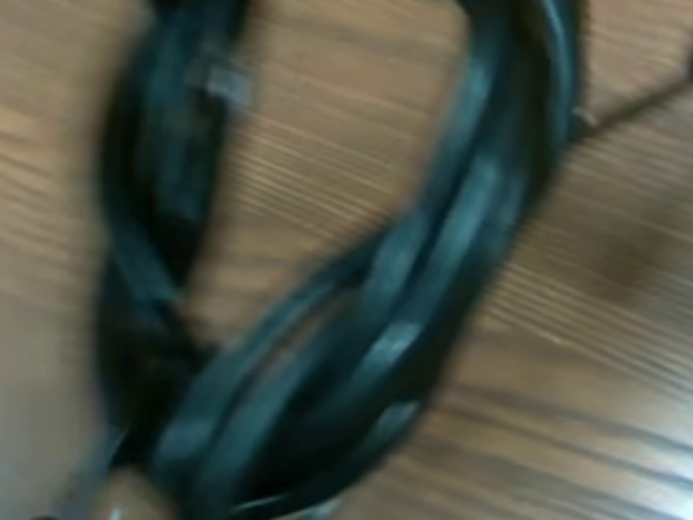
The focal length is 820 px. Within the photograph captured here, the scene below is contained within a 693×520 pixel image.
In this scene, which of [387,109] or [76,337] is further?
[76,337]

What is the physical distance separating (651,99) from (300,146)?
0.131m

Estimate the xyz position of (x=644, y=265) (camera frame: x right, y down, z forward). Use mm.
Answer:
(93, 2, 260)

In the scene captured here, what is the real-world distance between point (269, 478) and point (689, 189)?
0.656 ft

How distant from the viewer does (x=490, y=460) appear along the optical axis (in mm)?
257

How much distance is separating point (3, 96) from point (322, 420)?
1.216 feet

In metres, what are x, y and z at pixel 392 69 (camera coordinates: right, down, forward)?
(0.018, -0.076, 0.325)

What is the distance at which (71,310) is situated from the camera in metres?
0.347

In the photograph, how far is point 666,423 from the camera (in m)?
0.242

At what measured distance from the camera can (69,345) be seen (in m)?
0.341

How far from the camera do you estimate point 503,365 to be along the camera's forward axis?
26.7 cm

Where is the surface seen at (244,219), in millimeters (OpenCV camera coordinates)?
(-41, -16, 327)

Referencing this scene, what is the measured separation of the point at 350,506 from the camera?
0.270m

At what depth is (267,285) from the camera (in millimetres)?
313

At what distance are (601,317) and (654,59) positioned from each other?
0.305ft

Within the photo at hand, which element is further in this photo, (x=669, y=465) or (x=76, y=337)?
(x=76, y=337)

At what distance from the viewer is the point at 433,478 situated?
0.861 feet

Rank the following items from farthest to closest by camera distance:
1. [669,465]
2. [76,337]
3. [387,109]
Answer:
[76,337] > [387,109] > [669,465]

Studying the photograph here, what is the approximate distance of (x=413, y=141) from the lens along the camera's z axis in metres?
0.310

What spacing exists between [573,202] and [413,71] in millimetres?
86

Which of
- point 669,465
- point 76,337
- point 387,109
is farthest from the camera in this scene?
point 76,337

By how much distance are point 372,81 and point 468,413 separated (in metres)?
0.138
